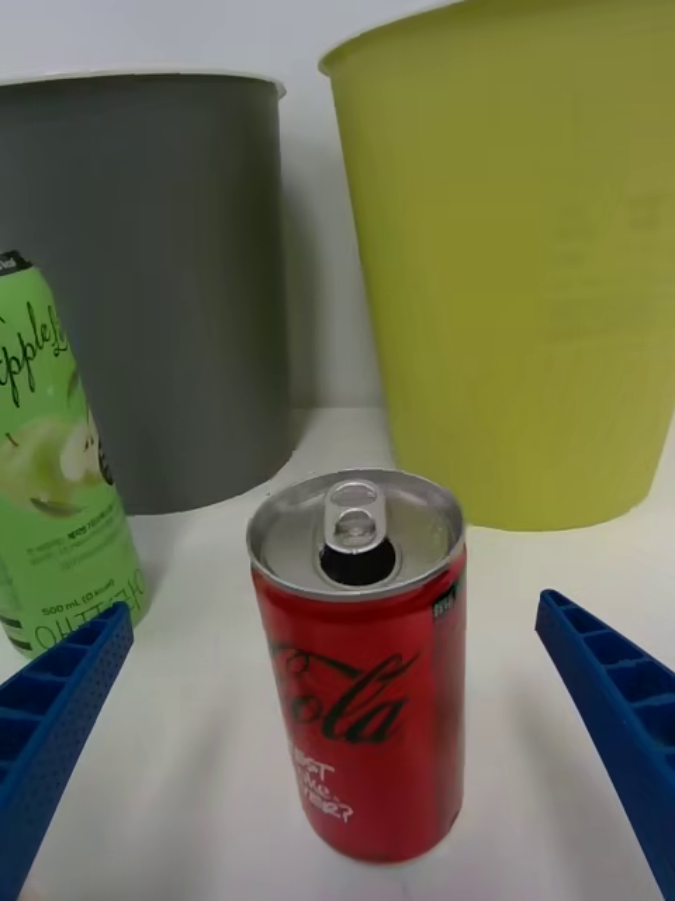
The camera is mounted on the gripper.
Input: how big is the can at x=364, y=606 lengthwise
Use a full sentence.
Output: The estimated length of the can at x=364, y=606 is 11.2 cm.
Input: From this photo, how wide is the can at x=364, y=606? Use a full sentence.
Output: Measured across, the can at x=364, y=606 comes to 4.8 cm.
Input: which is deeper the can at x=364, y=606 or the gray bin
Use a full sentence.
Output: Looking at the can at x=364, y=606 and the gray bin, the one further back is the gray bin.
